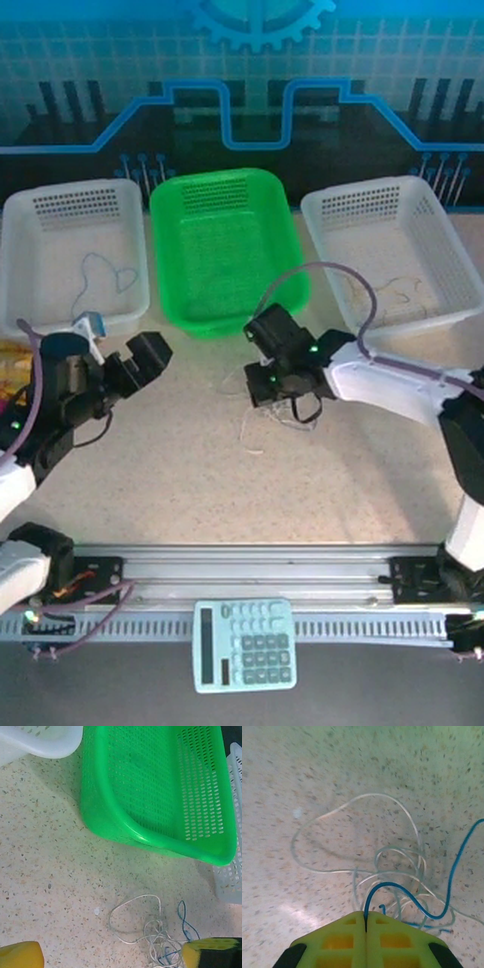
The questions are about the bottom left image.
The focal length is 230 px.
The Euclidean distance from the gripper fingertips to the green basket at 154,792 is 0.36 m.
